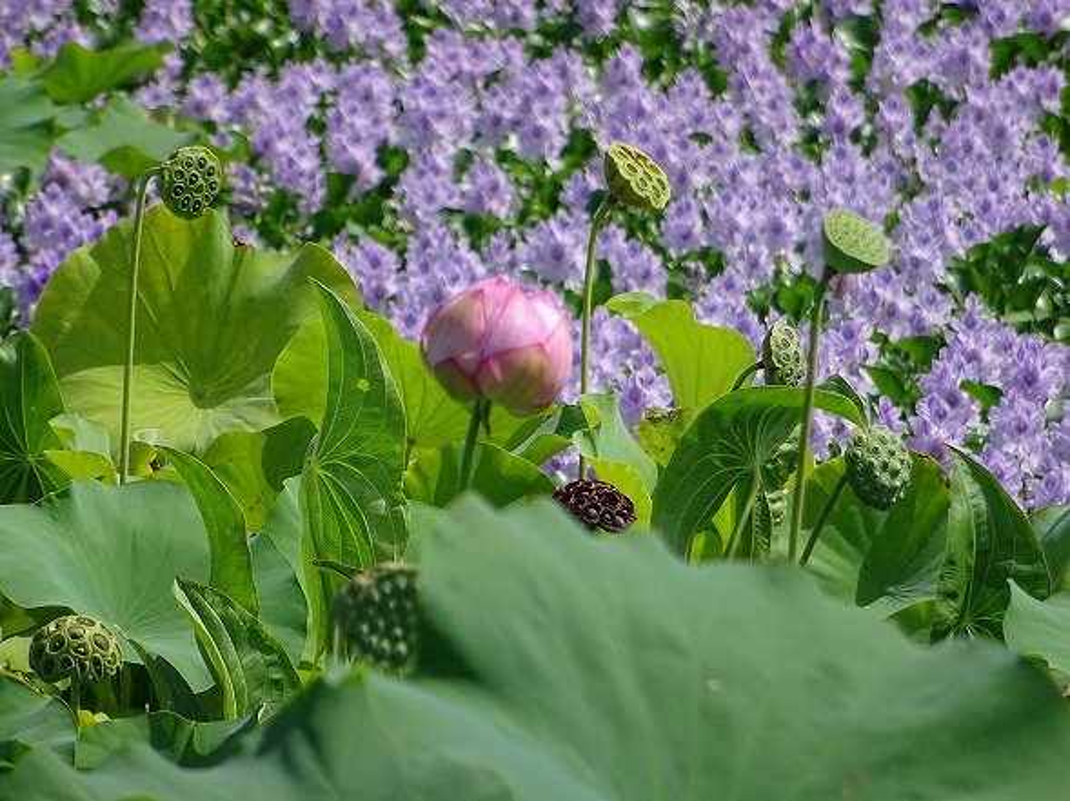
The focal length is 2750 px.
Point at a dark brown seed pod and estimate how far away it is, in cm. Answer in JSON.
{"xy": [598, 505], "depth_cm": 251.9}
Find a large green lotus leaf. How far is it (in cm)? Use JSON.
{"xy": [178, 326], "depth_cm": 328.7}
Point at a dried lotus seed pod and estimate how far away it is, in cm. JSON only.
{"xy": [189, 180], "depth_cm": 267.6}
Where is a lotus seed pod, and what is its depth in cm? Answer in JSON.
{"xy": [380, 616], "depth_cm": 203.4}
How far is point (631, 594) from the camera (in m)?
1.969
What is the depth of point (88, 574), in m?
2.596
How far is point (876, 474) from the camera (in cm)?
246.0
